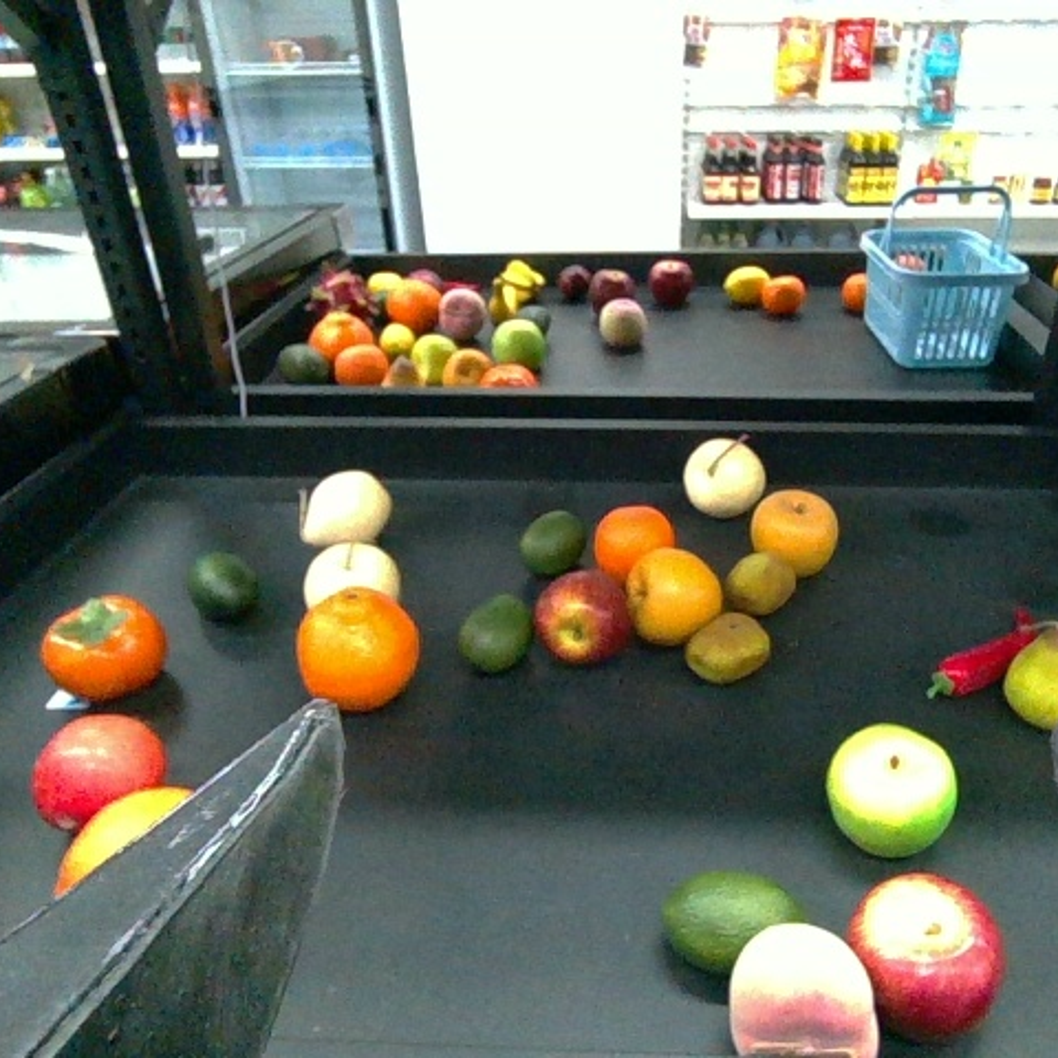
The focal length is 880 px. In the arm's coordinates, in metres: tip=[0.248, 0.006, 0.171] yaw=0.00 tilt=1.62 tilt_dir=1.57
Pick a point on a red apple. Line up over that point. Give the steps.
Red apple: at (924, 937)
Spot straight below the gripper: below the picture
Offset right in the picture ≈ 0.143 m
Offset up in the picture ≈ 0.237 m
Picture right, in the arm's axes = (cos(yaw), sin(yaw)) = (cos(0.00), sin(0.00)) = (1.000, 0.000)
Picture up, in the arm's axes = (-sin(yaw), cos(yaw)) = (0.000, 1.000)
Move = offset right * picture right + offset up * picture up = 0.143 * (1.000, 0.000) + 0.237 * (0.000, 1.000) = (0.143, 0.237) m
Target = tip + move = (0.248, 0.006) + (0.143, 0.237) = (0.391, 0.243) m
Length of the move = sqrt(0.143^2 + 0.237^2) = 0.277 m
Already lined up (within 0.02 m)? 0.277 >= 0.02, so no
